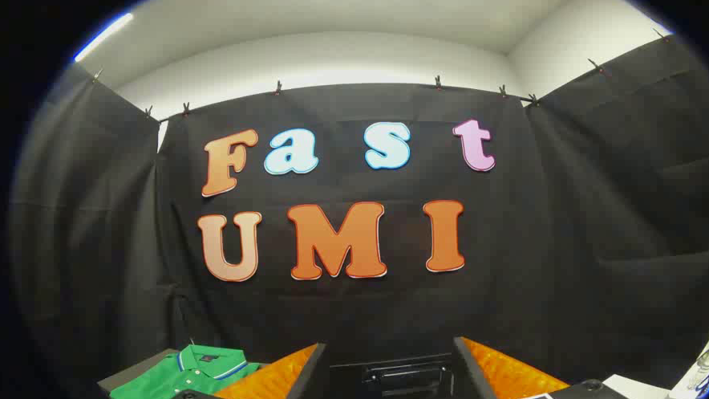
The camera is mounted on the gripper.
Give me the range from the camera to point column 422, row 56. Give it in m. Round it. Approximately 1.41 m.
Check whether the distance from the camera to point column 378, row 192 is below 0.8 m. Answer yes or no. no
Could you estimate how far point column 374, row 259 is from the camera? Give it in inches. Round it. Roughly 38 in from the viewpoint.
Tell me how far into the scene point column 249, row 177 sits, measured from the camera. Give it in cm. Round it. 105 cm.
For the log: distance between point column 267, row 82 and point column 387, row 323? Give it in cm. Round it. It's about 155 cm.
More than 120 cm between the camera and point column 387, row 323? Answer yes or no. no
